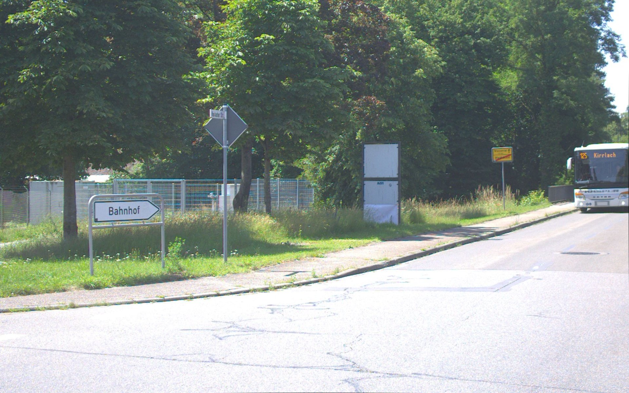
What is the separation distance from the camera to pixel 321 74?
99.5ft

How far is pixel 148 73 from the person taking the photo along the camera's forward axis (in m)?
24.9

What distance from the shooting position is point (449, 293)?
15.8 meters

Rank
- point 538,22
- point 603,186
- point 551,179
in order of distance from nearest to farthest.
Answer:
point 603,186, point 538,22, point 551,179

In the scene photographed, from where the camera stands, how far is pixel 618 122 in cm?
7078

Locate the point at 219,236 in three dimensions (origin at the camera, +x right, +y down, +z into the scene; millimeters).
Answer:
(-1969, 939, 23935)

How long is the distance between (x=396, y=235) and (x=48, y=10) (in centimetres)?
1047

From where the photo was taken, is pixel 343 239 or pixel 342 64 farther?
pixel 342 64

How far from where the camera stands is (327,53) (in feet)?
98.8

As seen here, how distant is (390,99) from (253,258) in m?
27.9

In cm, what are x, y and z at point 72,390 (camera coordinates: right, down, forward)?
(-177, 145, 829)

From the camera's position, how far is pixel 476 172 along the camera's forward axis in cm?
7355

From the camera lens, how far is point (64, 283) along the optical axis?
644 inches

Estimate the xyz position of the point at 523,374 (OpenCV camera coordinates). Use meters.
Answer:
(1.67, 1.43, 8.88)

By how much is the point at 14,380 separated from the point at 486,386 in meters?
3.67

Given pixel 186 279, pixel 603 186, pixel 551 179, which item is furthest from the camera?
pixel 551 179

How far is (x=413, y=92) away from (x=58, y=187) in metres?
23.5

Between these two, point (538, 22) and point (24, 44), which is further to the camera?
point (538, 22)

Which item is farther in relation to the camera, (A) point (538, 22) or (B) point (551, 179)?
(B) point (551, 179)

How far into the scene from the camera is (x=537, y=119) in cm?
7820

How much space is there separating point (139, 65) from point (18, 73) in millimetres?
2614

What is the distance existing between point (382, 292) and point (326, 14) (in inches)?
602

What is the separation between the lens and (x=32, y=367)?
9.49 metres
